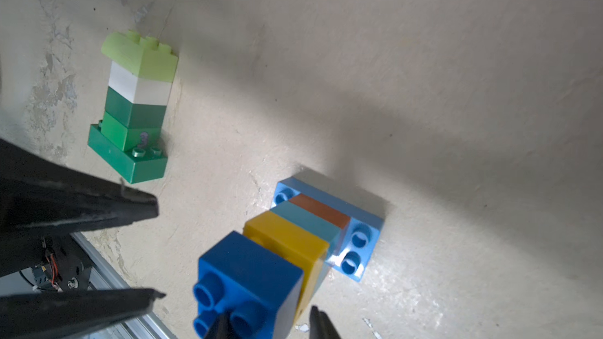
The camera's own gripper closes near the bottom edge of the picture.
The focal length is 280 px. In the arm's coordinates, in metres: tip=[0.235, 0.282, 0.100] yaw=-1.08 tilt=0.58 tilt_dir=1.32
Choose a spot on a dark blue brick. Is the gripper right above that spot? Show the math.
Dark blue brick: pixel (247, 274)
Where the gripper would land: (272, 334)
Offset right in the image ≈ -0.005 m
Offset up in the image ≈ 0.023 m
Image right, in the arm's axes = (cos(yaw), sin(yaw)) = (cos(-1.08), sin(-1.08)) = (0.471, -0.882)
Image up, in the arm's axes = (-sin(yaw), cos(yaw)) = (0.882, 0.471)
Move = offset right × image right + offset up × image up = -0.005 × (0.471, -0.882) + 0.023 × (0.882, 0.471) = (0.018, 0.015) m
Goal = tip + move = (0.235, 0.282) + (0.018, 0.015) = (0.253, 0.297) m
Length of the move = √(0.018² + 0.015²) = 0.023 m
Lined up (within 0.02 m)? 0.023 ≥ 0.02, so no
